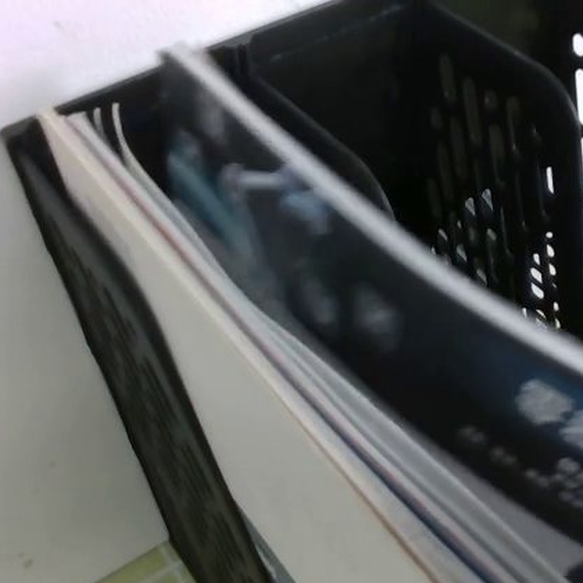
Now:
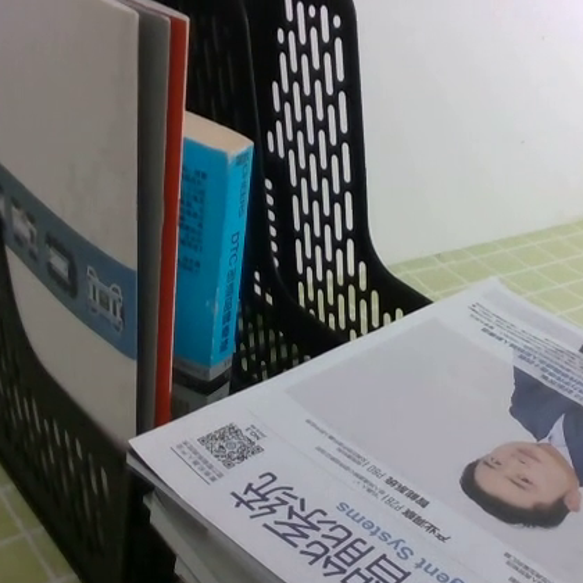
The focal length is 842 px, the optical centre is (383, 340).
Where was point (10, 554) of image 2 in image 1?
out of view
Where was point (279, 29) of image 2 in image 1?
[577, 36]
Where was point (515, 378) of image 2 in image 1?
out of view
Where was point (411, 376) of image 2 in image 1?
out of view
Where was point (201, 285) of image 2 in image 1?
out of view
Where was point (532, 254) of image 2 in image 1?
out of view
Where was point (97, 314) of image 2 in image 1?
out of view
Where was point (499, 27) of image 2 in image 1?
out of view
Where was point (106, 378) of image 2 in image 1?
out of view
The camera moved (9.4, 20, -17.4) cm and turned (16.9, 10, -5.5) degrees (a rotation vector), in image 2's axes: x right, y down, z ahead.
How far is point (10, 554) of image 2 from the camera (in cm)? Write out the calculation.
Match in image 1: out of view, so can't triangulate
Estimated depth ≈ 46.5 cm
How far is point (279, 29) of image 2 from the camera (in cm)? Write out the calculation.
Match in image 1: (577, 36)
Lens distortion: small
Without the rotation = (577, 36) rotated by (-16.9, -10, 5.5) degrees = (434, 312)
Disparity in y = 312 − 29 = 283 px
Pixels from centre = 312 − 340 = -28 px
Depth = (focal length × move down − pixels from centre × move ahead) ÷ disparity = (842 × 20 − (-28) × (-17.4)) ÷ 283 = (16840 − 487.2) ÷ 283 = 16352.8 ÷ 283 = 57.8 cm
